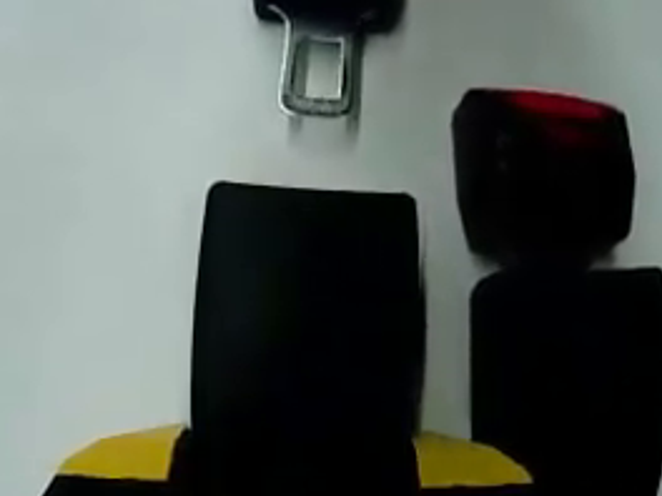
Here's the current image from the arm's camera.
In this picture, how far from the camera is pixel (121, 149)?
15.8cm
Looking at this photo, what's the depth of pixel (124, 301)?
14.5cm
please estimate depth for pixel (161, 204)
15.4cm
